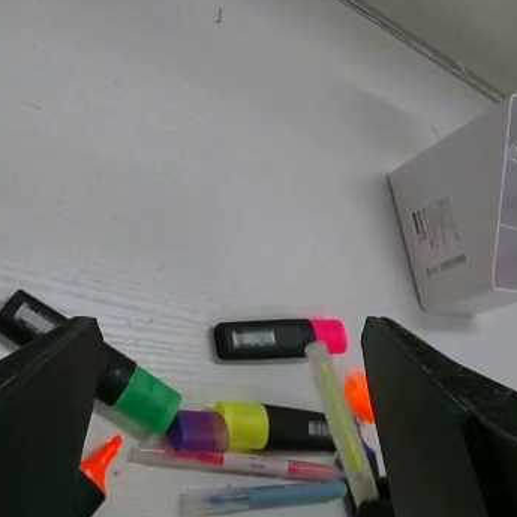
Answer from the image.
For alignment with the white box at (477,195), would you move the gripper left or right?
Right.
Would the gripper still be short of the white box at (477,195) after advancing 10 centimetres in the direction it points? Return a boolean.
True
What's the distance between the gripper's fingertips and the blue pen at (210,502)? Roughly is fine. Spell it out.
Twenty-one centimetres.
Determine how far the end effector tips are from the purple cap at (194,429). Roughly is fine. Spell it out.
Eighteen centimetres.
